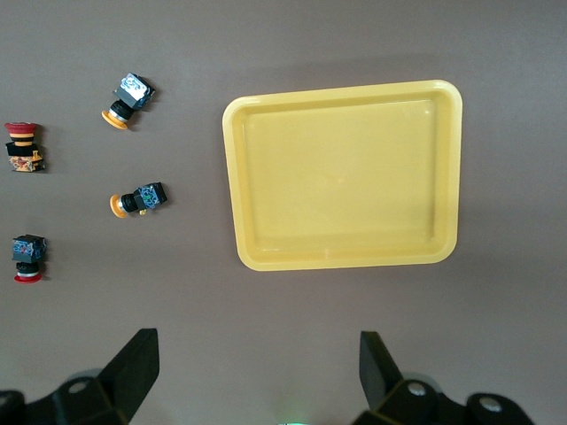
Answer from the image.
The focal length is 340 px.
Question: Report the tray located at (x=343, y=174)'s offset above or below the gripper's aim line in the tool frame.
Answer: Up 3.0 in

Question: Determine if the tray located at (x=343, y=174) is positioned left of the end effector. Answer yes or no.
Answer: No

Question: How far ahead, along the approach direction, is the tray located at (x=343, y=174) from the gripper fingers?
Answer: 14.7 in

